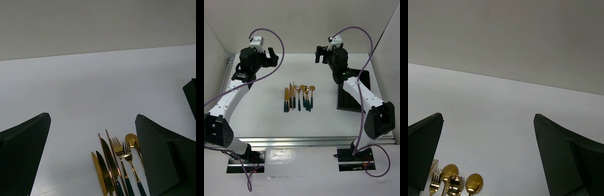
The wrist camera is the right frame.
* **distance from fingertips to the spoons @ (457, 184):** 0.300 m.
